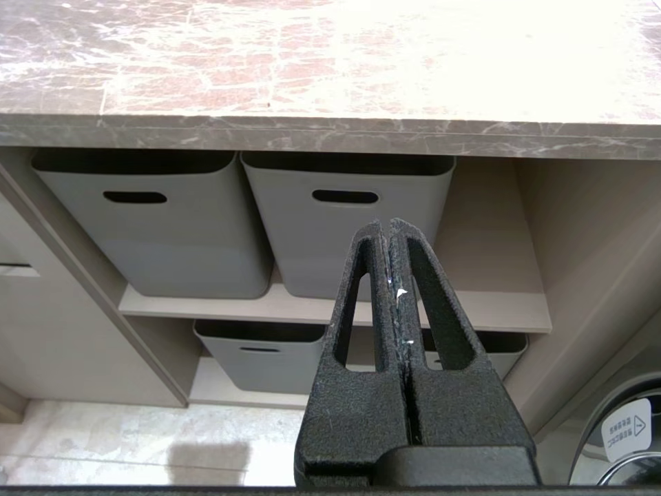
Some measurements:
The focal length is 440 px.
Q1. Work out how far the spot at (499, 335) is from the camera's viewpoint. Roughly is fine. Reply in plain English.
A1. Roughly 0.87 metres.

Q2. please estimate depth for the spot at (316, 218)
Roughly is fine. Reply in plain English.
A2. The depth is 0.58 metres.

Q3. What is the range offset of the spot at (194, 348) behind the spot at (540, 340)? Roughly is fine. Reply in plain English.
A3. 0.35 metres more distance.

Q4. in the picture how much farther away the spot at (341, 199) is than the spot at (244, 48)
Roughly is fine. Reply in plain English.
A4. The spot at (341, 199) is 0.12 metres farther back.

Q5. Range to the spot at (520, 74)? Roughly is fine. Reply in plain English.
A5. It's 0.40 metres away.

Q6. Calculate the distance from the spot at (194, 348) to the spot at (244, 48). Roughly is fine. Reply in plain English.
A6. It comes to 0.84 metres.

